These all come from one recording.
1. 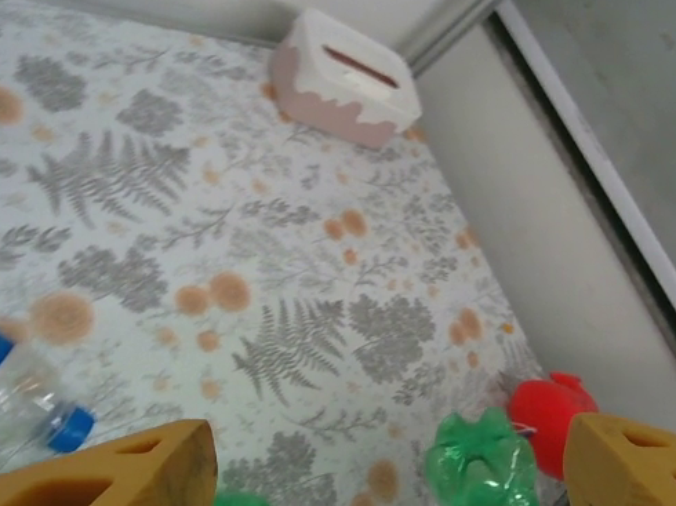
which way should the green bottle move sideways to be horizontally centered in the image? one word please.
left

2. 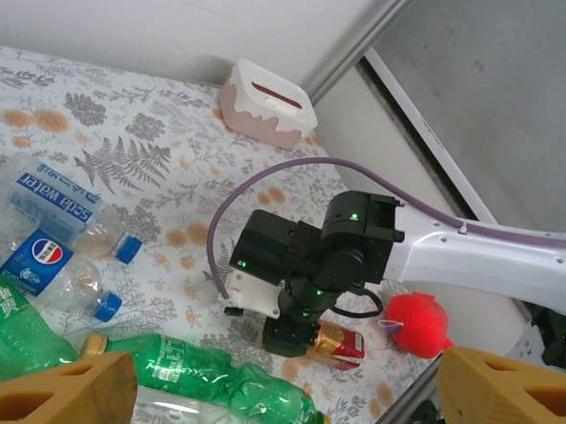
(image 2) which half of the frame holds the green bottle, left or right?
left

